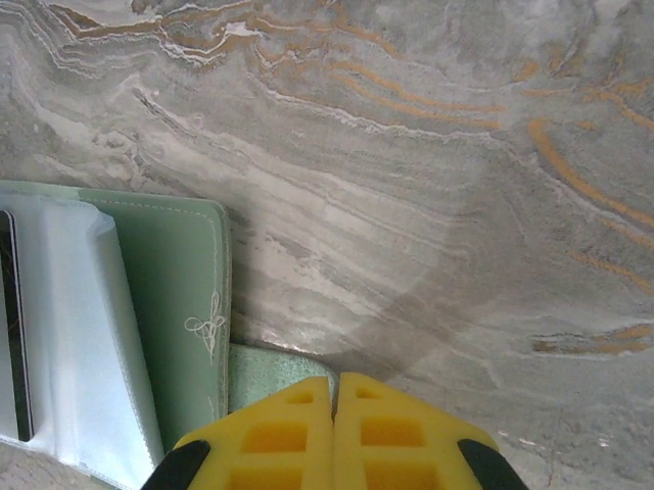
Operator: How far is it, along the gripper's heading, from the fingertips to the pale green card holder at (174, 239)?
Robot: The pale green card holder at (174, 239) is 0.035 m ahead.
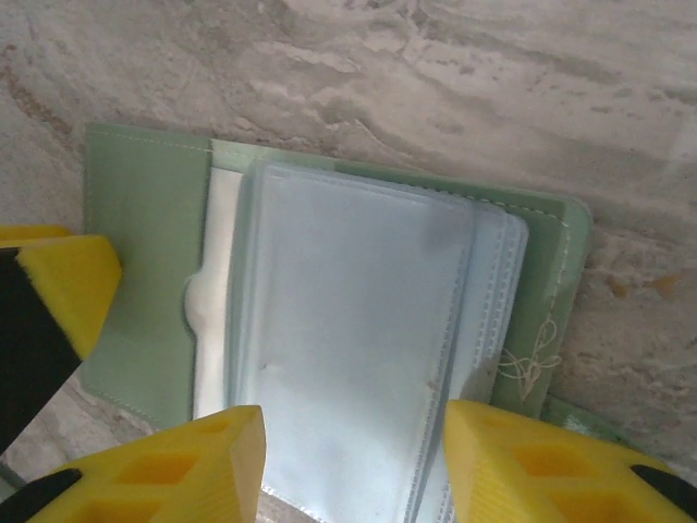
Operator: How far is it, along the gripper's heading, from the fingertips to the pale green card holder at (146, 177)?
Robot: The pale green card holder at (146, 177) is 0.075 m ahead.
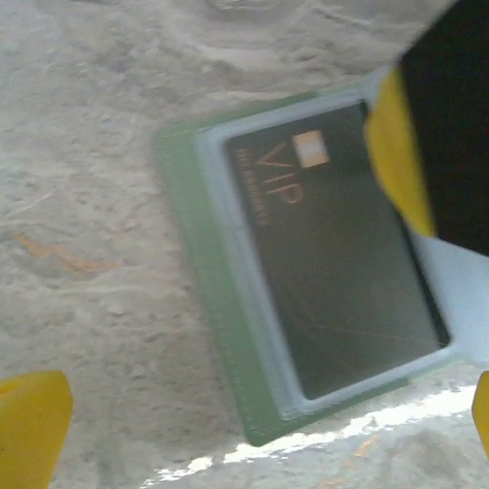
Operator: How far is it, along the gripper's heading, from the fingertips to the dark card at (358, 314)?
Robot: The dark card at (358, 314) is 0.038 m ahead.
